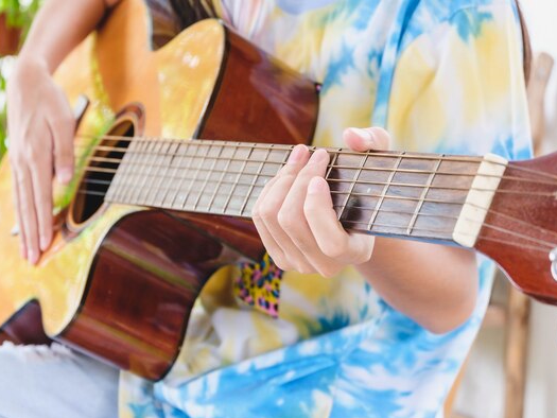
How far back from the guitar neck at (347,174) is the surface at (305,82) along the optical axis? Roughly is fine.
36 cm
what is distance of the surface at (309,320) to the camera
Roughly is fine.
156 cm
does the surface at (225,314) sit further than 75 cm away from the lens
yes
